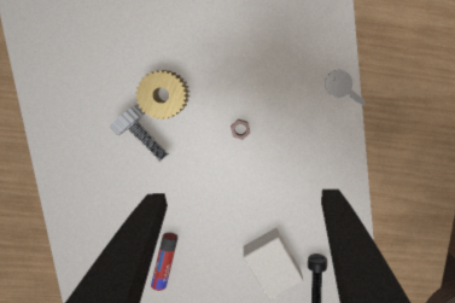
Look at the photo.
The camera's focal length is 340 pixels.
**Question:** Gripper needs to go left or right to reach the block? Reply in plain English.
**Answer:** The block lies to the gripper's right.

**Question:** Should you shift left or right to be lined up with the battery? Reply in plain English.
**Answer:** In the photo, the battery is found to the left of the gripper.

**Question:** How far is the gear laterally from where the fingertips are? A rough figure will do. Reply in plain English.
**Answer:** Seen from the wrist camera, the gear is offset from the fingertips by 8 centimeters to the left.

**Question:** Distance the end effector must still advance to come level with the bolt at pixel (316,283)? A rough figure will do. Reply in plain English.
**Answer:** The gripper's remaining advance to be level with the bolt at pixel (316,283) is 8 centimeters.

**Question:** which way to nudge the arm for the bolt at pixel (135,128), left or right
Reply in plain English.
**Answer:** The bolt at pixel (135,128) is positioned to the gripper's left.

**Question:** how far ahead of the gripper tips is the key along its axis
A rough figure will do. Reply in plain English.
**Answer:** In the pointing direction, the distance still to close between the jaws and the key is 17 centimeters.

**Question:** Is my end effector aligned on the nut inside 4.3 centimeters? (yes/no)
**Answer:** No

